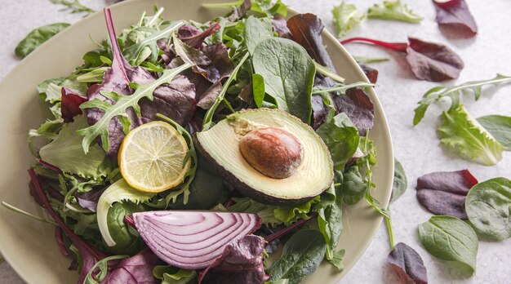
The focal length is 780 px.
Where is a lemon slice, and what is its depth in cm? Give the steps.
Position in the image: (153, 157)
Opposite edges: (133, 187), (173, 127)
Size in pixels = √((173 − 133)² + (187 − 127)²) = 72 px
Actual size ≈ 5.0 cm
Depth = focal length × actual size ÷ size in pixels = 780 × 5.0 ÷ 72 = 54.2 cm
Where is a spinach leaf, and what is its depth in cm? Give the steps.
Position in the image: (286, 74)
Opposite edges: (268, 37), (308, 122)
Size in pixels = √((308 − 268)² + (122 − 37)²) = 94 px
Actual size ≈ 7.0 cm
Depth = focal length × actual size ÷ size in pixels = 780 × 7.0 ÷ 94 = 58.1 cm
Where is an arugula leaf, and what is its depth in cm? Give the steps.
Position in the image: (122, 107)
Opposite edges: (80, 135), (188, 63)
Size in pixels = √((188 − 80)² + (135 − 63)²) = 130 px
Actual size ≈ 9.1 cm
Depth = focal length × actual size ÷ size in pixels = 780 × 9.1 ÷ 130 = 54.6 cm
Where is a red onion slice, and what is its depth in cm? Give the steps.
Position in the image: (192, 233)
Opposite edges: (143, 237), (260, 224)
Size in pixels = √((260 − 143)² + (237 − 224)²) = 118 px
Actual size ≈ 8.0 cm
Depth = focal length × actual size ÷ size in pixels = 780 × 8.0 ÷ 118 = 52.9 cm
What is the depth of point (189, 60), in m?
0.60
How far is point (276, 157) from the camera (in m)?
0.54
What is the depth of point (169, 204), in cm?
55.5
